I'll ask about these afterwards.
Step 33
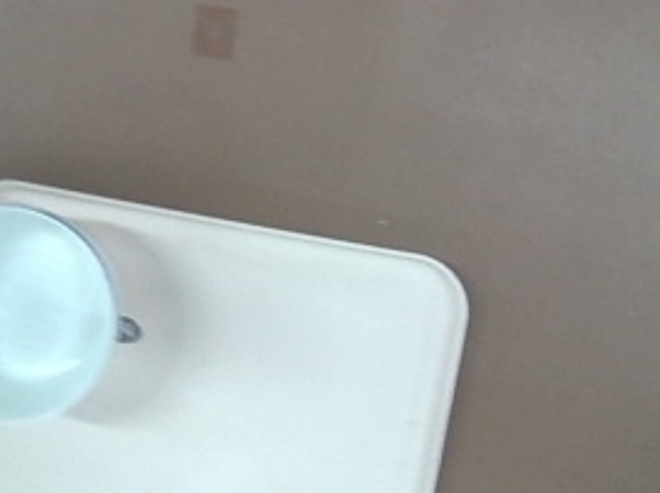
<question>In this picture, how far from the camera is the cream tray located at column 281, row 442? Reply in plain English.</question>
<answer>The cream tray located at column 281, row 442 appears at a camera distance of 22.8 inches.</answer>
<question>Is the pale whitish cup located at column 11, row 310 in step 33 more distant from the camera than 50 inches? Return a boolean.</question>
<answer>false</answer>
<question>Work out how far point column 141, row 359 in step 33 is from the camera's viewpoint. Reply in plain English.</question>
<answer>The camera is separated from point column 141, row 359 in step 33 by 22.6 inches.</answer>
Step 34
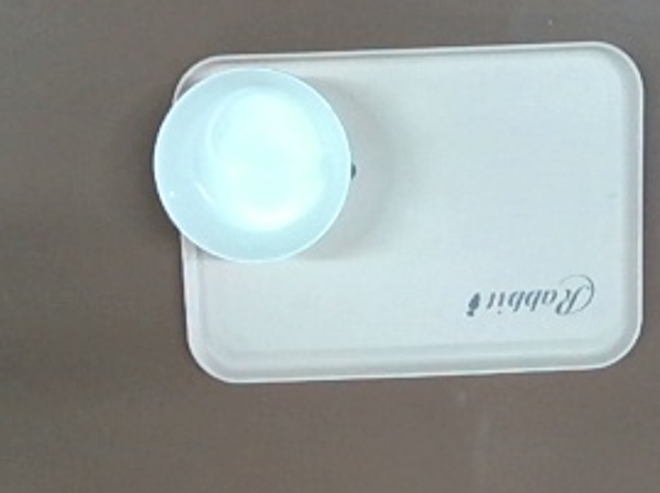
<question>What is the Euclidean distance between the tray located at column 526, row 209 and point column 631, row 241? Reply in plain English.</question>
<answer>Between the tray located at column 526, row 209 and point column 631, row 241, the distance is 2.9 inches.</answer>
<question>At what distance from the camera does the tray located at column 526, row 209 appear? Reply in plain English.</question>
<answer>From the viewpoint of this photo, the tray located at column 526, row 209 is 24.9 inches away.</answer>
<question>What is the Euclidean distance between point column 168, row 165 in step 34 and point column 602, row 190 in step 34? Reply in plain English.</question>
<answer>Measured in 3D, the distance from point column 168, row 165 in step 34 to point column 602, row 190 in step 34 is 11.2 inches.</answer>
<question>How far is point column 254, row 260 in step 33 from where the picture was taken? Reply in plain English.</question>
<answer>Point column 254, row 260 in step 33 has a depth from the camera of 22.2 inches.</answer>
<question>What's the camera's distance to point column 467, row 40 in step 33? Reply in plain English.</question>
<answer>From where the picture was taken, point column 467, row 40 in step 33 is about 21.5 inches away.</answer>
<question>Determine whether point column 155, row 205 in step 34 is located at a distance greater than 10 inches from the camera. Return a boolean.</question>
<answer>true</answer>
